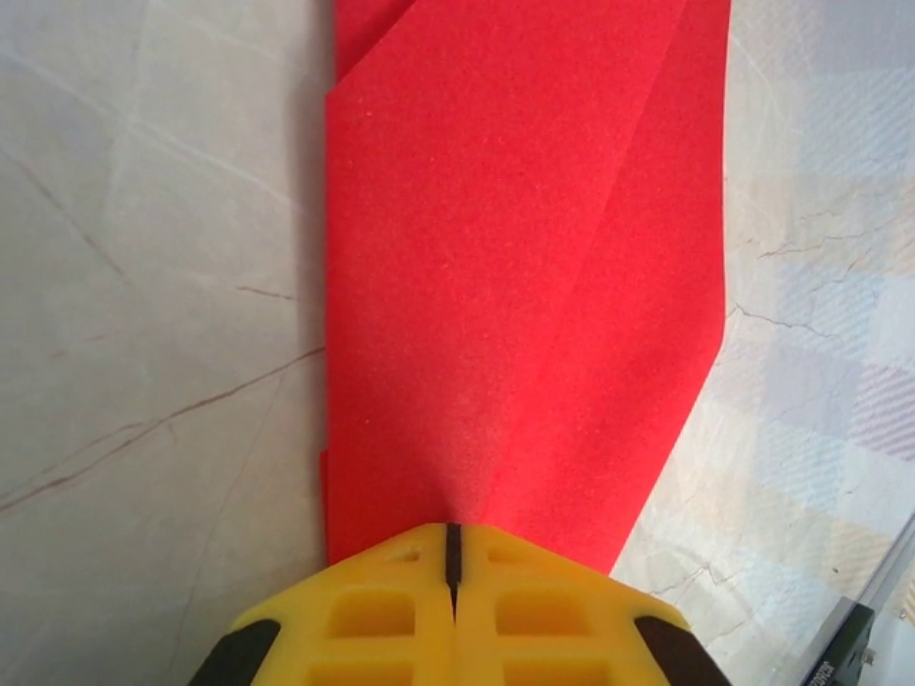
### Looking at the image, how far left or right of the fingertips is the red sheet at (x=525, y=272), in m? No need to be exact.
Estimate: 0.01 metres right.

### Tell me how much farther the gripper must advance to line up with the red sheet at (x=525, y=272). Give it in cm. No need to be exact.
Roughly 2 centimetres ahead of the tips.

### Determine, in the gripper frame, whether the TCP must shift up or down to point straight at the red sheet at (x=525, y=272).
The gripper should go up.

